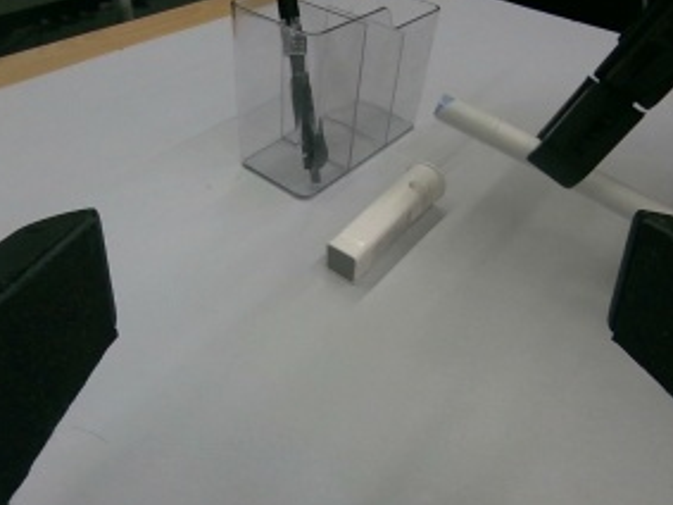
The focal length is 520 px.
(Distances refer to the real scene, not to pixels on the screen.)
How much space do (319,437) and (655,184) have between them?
0.290 m

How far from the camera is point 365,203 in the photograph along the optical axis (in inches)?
12.44

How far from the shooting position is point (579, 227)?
313 millimetres

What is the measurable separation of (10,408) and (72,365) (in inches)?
0.48

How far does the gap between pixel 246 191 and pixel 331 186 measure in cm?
5.3

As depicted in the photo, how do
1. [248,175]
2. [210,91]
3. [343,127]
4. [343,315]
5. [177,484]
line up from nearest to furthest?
[177,484], [343,315], [343,127], [248,175], [210,91]

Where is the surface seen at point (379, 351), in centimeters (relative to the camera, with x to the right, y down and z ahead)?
(2.0, 4.5, 23.8)

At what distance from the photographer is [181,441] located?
20.0 cm

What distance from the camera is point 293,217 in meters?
0.302

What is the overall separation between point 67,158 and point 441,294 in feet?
0.822

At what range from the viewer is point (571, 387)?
0.232 m

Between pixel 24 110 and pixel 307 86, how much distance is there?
0.235 m

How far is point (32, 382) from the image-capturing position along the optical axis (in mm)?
66

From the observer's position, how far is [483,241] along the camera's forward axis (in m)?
0.298

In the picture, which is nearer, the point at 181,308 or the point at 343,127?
the point at 181,308

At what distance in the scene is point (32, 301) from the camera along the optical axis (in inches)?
2.58

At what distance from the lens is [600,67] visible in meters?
0.232

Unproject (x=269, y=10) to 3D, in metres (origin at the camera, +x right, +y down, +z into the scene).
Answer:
(-0.038, -0.137, 0.290)

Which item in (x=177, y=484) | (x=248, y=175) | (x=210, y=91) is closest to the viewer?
(x=177, y=484)

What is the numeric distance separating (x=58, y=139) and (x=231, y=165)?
0.400ft

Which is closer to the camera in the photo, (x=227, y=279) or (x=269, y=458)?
(x=269, y=458)

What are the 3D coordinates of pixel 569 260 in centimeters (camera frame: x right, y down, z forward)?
(13.0, 0.5, 29.2)

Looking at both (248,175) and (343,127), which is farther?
(248,175)
